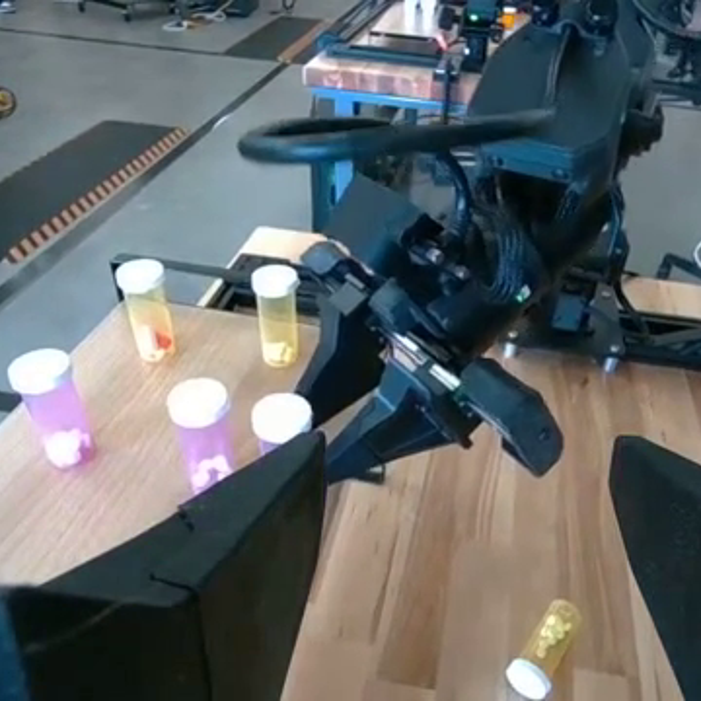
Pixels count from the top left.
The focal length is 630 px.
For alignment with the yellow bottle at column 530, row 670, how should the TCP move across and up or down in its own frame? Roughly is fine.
right by 5 centimetres, down by 26 centimetres

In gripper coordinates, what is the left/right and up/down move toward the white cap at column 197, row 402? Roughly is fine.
left by 12 centimetres, down by 6 centimetres

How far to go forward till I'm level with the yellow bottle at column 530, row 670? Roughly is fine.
about 20 centimetres

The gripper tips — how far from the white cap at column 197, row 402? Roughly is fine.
about 21 centimetres

